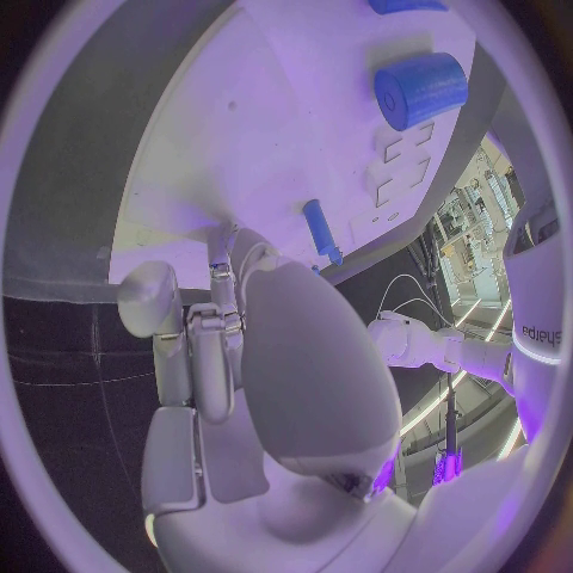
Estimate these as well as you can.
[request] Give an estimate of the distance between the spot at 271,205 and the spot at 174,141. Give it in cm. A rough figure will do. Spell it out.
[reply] nine centimetres
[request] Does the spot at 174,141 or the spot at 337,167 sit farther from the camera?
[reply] the spot at 337,167
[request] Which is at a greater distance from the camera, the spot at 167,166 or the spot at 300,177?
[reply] the spot at 300,177
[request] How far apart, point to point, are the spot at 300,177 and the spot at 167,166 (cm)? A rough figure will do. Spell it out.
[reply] ten centimetres
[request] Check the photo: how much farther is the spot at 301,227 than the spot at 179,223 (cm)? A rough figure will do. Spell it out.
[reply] seven centimetres
